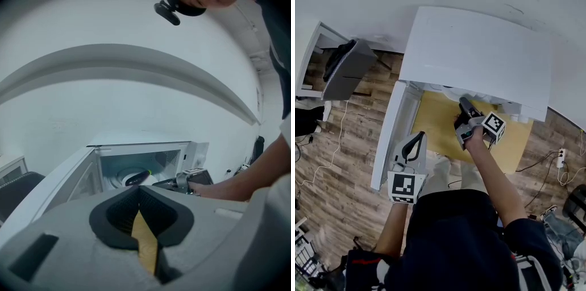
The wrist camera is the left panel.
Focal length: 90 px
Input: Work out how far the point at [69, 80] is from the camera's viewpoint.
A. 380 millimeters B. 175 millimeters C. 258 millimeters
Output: A. 380 millimeters
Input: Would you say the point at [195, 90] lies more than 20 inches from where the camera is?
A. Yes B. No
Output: A. Yes
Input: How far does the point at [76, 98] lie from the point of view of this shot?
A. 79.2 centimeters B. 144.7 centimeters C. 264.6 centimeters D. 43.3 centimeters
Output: D. 43.3 centimeters
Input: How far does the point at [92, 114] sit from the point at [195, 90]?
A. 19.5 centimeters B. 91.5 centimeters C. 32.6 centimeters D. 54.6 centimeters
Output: B. 91.5 centimeters
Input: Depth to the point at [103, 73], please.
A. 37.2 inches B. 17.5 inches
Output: B. 17.5 inches
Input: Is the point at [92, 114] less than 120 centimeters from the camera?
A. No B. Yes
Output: B. Yes
